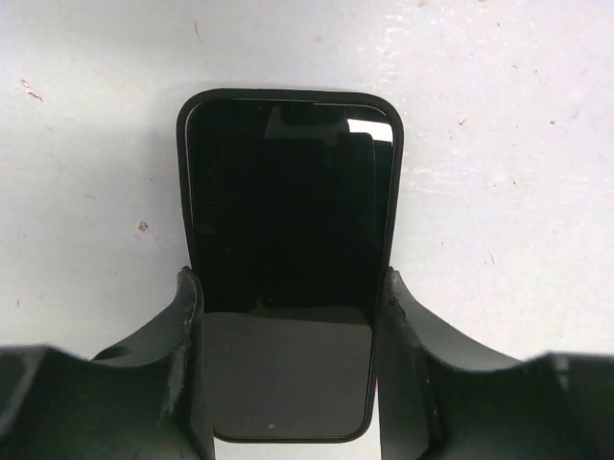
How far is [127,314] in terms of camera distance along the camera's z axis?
0.155m

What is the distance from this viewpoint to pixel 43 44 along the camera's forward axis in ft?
0.396

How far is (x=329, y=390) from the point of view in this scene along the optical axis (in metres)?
0.163

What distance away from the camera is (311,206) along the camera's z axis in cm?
13.3

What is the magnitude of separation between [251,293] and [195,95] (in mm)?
74

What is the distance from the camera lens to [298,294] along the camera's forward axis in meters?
0.146

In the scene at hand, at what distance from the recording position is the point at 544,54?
0.126 m

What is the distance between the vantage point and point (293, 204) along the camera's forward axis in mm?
133

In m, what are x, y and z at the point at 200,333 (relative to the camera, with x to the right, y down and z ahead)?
(-0.030, 0.027, 0.100)

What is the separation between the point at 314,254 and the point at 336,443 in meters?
0.100

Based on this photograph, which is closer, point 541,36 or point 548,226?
point 541,36

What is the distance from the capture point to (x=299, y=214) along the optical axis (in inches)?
5.28

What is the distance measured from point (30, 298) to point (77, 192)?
53mm

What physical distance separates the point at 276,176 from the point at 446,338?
0.248ft

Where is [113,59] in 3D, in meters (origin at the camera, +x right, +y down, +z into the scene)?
(-0.065, -0.057, 0.123)

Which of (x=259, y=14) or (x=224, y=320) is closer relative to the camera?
(x=259, y=14)

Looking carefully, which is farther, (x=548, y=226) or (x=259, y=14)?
(x=548, y=226)
